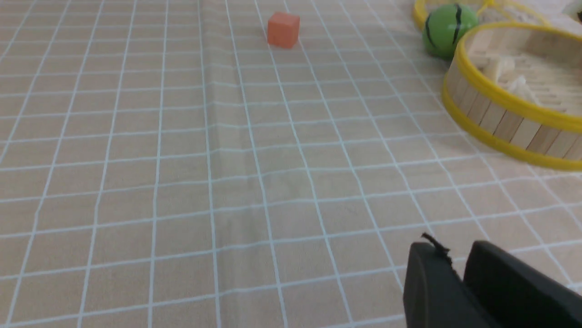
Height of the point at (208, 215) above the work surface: 0.000 meters
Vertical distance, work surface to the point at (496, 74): 0.041 meters
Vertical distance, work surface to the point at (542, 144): 0.027 meters
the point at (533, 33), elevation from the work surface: 0.054 meters
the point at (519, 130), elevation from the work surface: 0.033 meters
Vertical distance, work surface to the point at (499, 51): 0.030 meters
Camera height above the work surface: 0.293 meters
